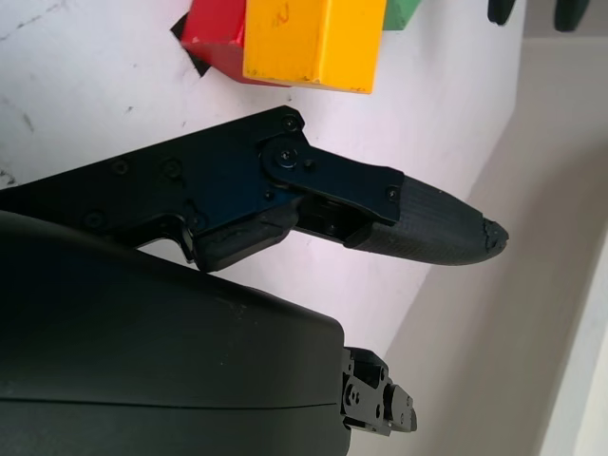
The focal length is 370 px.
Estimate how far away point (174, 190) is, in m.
0.080
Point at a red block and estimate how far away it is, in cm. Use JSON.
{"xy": [214, 43], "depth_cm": 17.6}
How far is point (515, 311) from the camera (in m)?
0.887
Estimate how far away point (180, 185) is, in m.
0.080
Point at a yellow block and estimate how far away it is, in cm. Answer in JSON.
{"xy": [313, 43], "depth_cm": 14.7}
